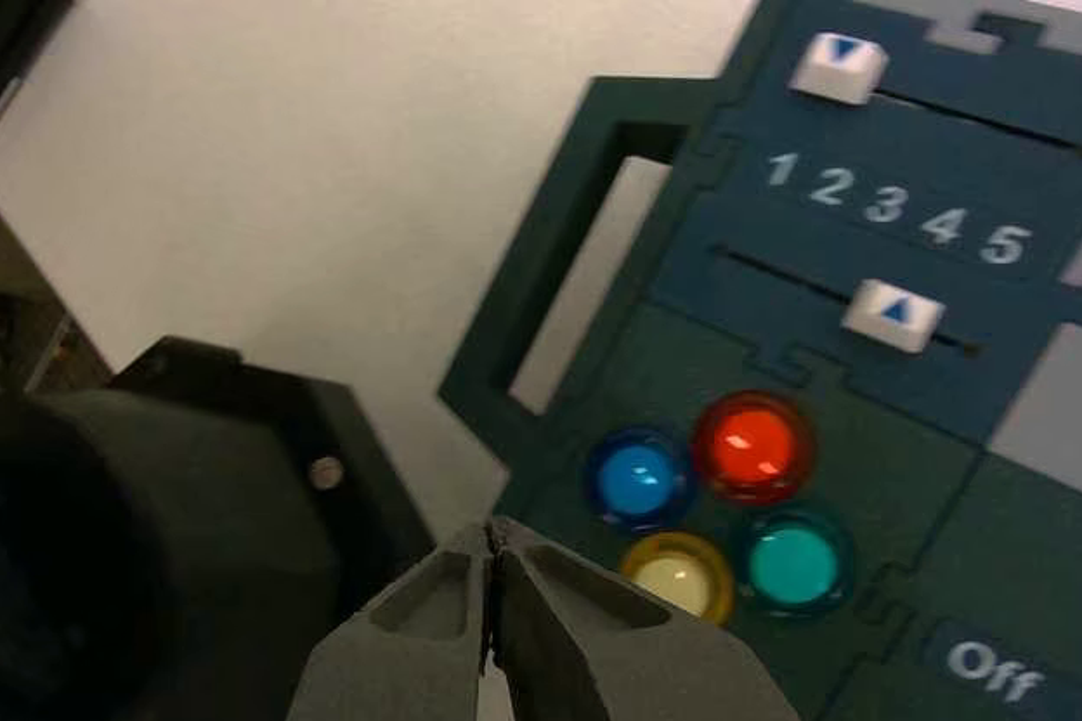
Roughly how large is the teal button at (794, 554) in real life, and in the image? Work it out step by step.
Real span ≈ 2.1 cm
Opposite edges: (794, 526), (794, 605)
Span in pixels = 605 − 526 = 79 px
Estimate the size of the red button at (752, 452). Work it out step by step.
Real span ≈ 3.1 cm
Opposite edges: (752, 392), (752, 501)
Span in pixels = 501 − 392 = 109 px
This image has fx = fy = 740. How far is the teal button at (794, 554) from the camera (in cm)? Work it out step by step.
Depth = focal length × real span / span in pixels = 740 × 2.1 / 79 = 19.7 cm
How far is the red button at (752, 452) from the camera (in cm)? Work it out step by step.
Depth = focal length × real span / span in pixels = 740 × 3.1 / 109 = 21.0 cm
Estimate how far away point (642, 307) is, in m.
0.227
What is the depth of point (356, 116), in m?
0.372
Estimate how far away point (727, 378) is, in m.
0.216
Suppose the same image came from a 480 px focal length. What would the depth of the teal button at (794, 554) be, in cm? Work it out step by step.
Depth = focal length × real span / span in pixels = 480 × 2.1 / 79 = 12.8 cm
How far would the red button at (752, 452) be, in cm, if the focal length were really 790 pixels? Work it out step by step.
Depth = focal length × real span / span in pixels = 790 × 3.1 / 109 = 22.5 cm
